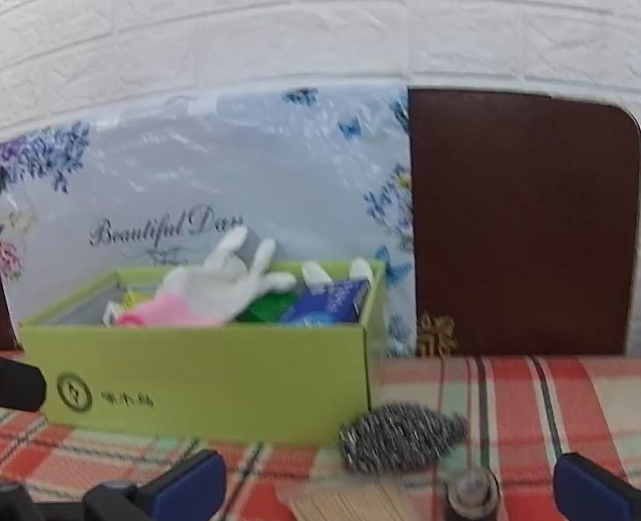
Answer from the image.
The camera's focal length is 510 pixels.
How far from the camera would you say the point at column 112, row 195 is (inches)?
19.3

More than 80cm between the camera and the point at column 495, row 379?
No

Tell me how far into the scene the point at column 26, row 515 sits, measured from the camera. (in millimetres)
69

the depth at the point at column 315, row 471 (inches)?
12.0

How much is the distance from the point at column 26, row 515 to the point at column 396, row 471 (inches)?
10.2

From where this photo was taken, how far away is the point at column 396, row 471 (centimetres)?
29.3

